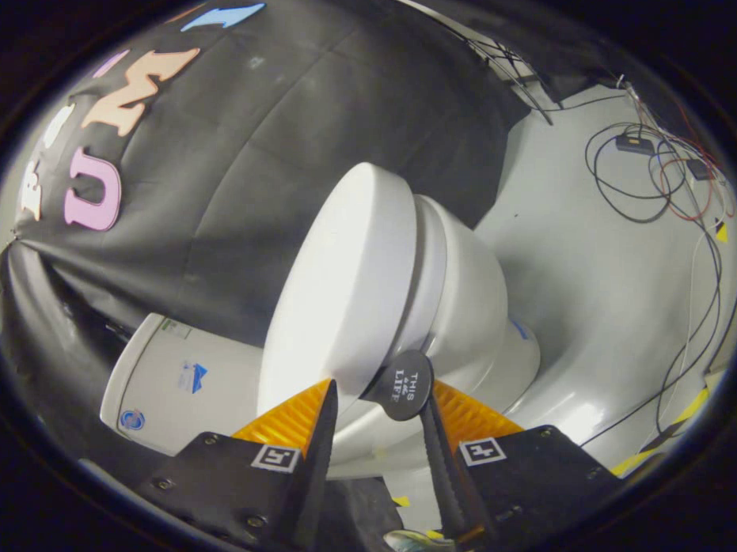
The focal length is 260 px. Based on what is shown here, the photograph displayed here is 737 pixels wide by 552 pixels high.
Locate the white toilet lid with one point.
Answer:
[338, 290]

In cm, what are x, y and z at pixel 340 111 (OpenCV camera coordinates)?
(-7.0, -44.3, 48.8)

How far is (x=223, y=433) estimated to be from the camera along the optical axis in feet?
0.961

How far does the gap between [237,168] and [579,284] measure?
0.742 metres

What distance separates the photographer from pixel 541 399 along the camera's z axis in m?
0.237

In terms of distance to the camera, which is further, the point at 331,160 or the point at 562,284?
the point at 331,160

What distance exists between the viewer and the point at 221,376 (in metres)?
0.395

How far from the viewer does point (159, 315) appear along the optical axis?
432 mm

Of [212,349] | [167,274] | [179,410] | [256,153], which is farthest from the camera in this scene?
[167,274]

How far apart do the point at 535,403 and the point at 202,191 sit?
32.88 inches

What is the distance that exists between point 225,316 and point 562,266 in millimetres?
927

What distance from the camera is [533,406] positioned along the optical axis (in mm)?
242

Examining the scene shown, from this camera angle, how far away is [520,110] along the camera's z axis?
549mm

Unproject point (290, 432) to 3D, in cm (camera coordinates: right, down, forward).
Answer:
(-3.1, 7.0, 8.0)

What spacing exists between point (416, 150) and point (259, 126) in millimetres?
395

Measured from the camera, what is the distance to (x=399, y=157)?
586mm

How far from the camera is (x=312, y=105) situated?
0.468 m

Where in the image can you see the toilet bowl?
[472, 313]

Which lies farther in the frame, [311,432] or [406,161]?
[406,161]
